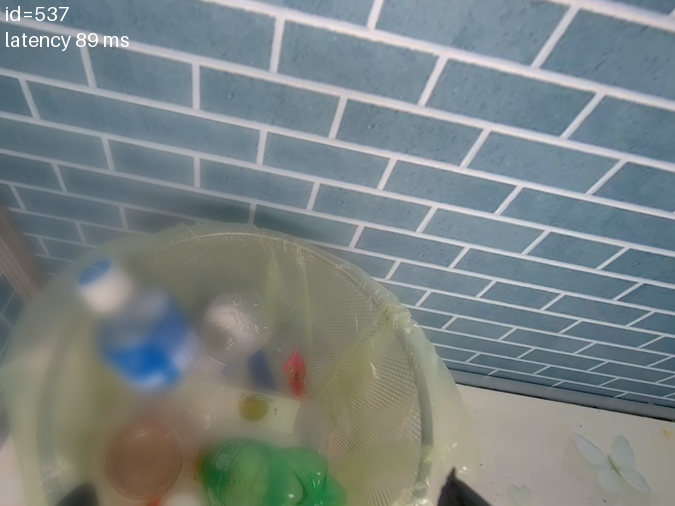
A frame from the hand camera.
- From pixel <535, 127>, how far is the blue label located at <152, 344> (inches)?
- 13.9 inches
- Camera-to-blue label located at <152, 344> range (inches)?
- 8.7 inches
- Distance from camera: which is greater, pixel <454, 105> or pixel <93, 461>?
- pixel <454, 105>
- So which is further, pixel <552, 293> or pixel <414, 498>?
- pixel <552, 293>
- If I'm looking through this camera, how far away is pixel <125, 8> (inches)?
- 10.0 inches
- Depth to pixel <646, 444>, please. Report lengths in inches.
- 26.6 inches
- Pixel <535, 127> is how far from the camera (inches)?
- 13.6 inches
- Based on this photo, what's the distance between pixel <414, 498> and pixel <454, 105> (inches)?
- 11.0 inches
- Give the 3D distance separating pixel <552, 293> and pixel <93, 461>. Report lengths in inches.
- 21.3 inches
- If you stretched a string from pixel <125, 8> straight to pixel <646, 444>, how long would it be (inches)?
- 36.6 inches
